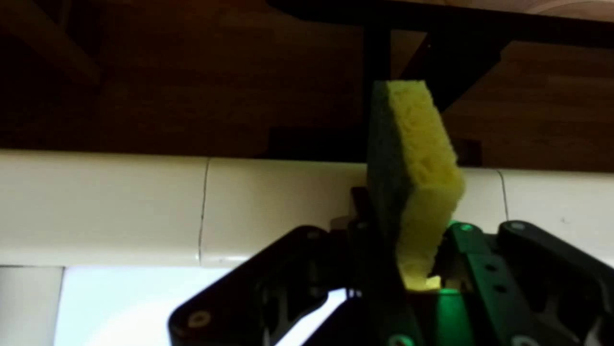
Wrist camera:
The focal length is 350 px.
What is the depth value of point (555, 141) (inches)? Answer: 47.6 inches
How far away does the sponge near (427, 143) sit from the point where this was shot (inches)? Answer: 3.9 inches
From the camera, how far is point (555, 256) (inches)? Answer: 4.2 inches
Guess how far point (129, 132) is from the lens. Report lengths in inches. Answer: 42.7 inches
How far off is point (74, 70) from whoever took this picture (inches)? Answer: 39.8 inches
